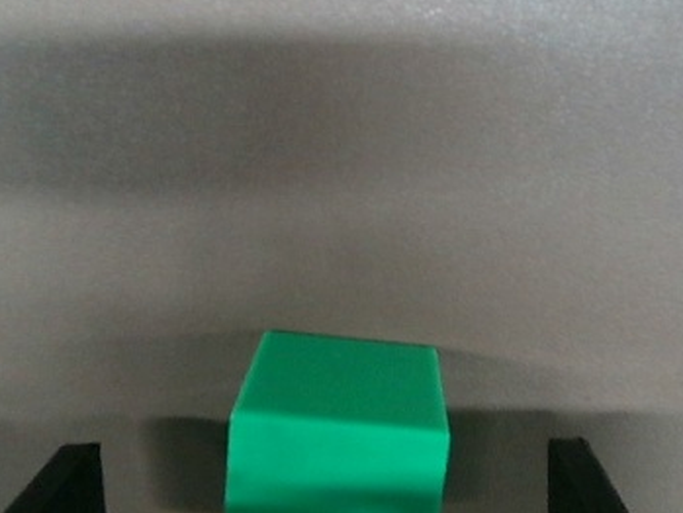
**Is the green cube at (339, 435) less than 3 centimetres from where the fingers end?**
no

